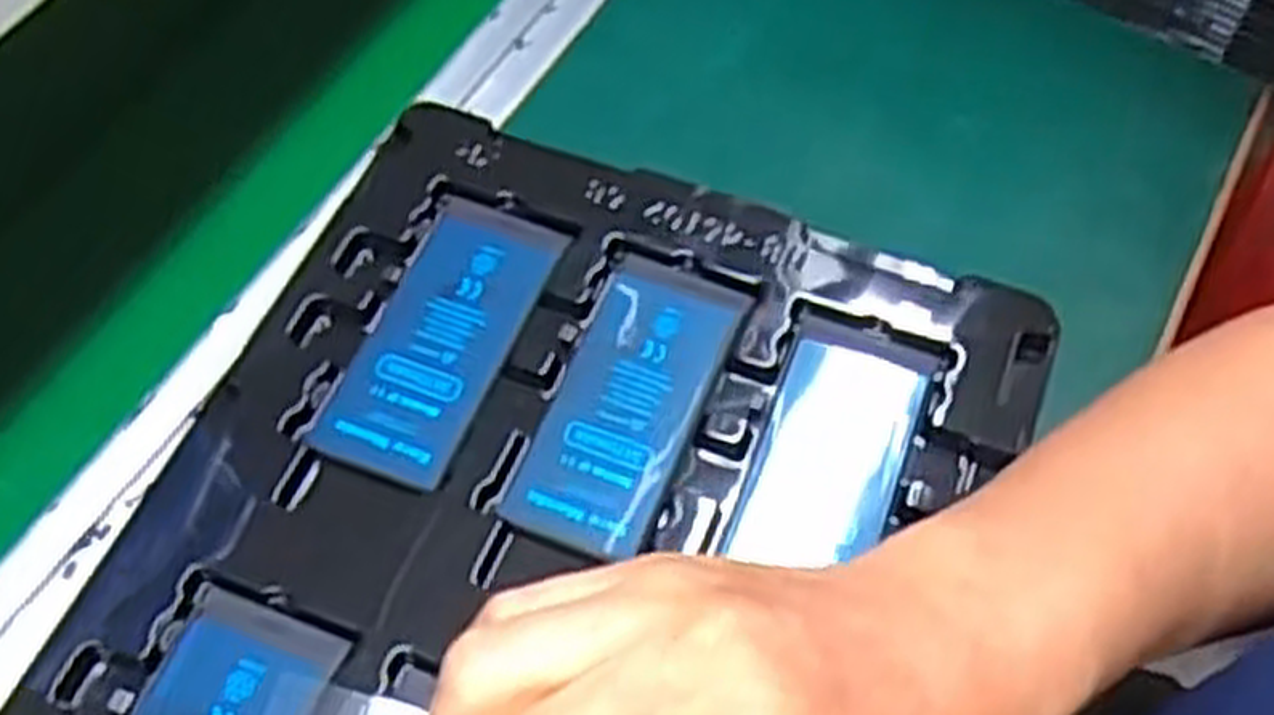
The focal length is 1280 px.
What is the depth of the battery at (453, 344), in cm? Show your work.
Edges: (503, 212), (363, 470)
Actual size ≈ 9.1 cm
Size in pixels = √((503 − 363)² + (470 − 212)²) = 294 px
Distance = focal length × actual size / size in pixels = 1280 × 9.1 / 294 = 39.6 cm
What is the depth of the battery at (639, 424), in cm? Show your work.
Edges: (684, 272), (563, 541)
Actual size ≈ 8.9 cm
Size in pixels = √((684 − 563)² + (541 − 272)²) = 295 px
Distance = focal length × actual size / size in pixels = 1280 × 8.9 / 295 = 38.6 cm
